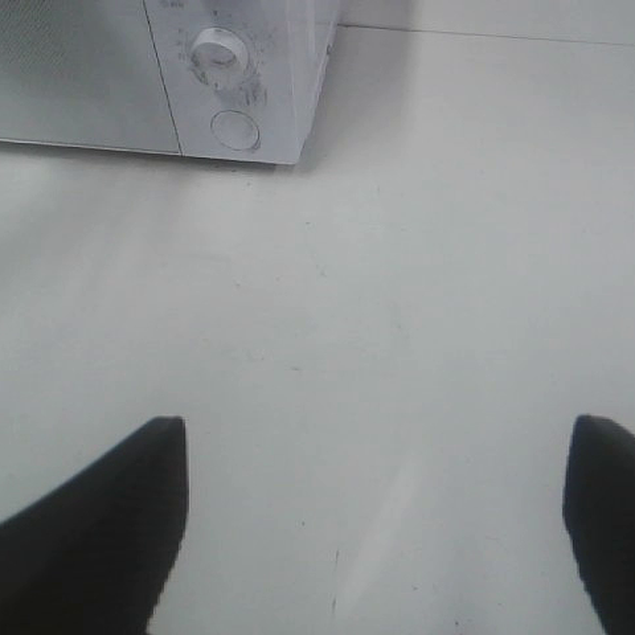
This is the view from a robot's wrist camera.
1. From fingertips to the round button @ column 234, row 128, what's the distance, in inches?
16.6 in
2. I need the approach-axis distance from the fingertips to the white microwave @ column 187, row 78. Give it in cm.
39.1 cm
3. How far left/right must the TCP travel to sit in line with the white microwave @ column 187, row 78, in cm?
12.7 cm to the left
